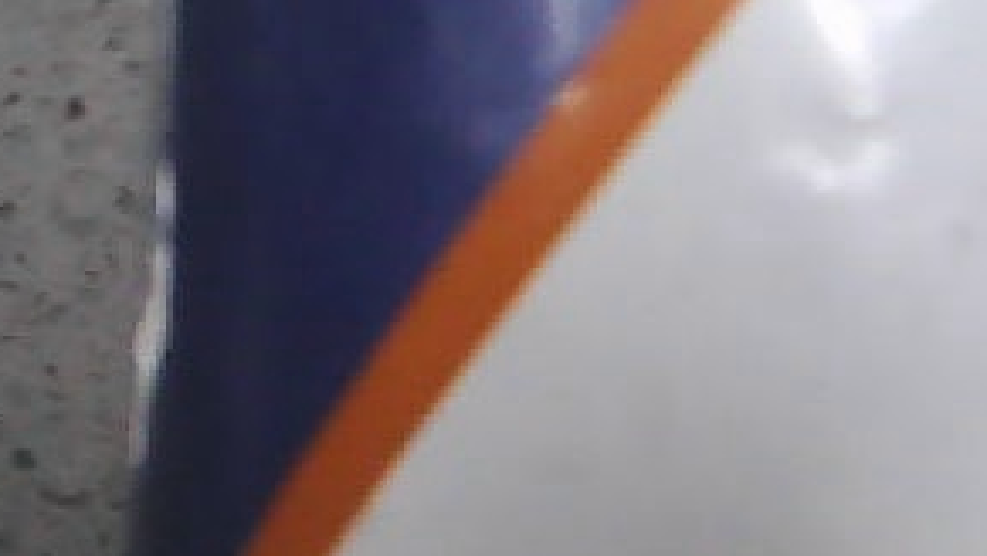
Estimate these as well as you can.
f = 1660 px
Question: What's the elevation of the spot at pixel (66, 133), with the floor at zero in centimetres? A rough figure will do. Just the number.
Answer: 0

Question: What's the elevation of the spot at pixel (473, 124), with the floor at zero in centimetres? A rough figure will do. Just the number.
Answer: 13

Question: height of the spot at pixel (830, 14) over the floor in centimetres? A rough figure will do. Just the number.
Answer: 14

